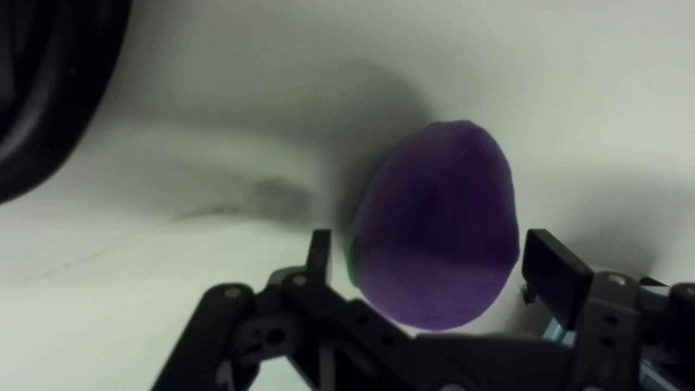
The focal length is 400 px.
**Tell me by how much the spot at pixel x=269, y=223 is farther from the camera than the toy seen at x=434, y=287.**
about 3.5 centimetres

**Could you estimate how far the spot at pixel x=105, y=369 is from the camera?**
about 16.3 centimetres

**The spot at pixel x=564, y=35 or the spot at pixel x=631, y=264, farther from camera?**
the spot at pixel x=631, y=264

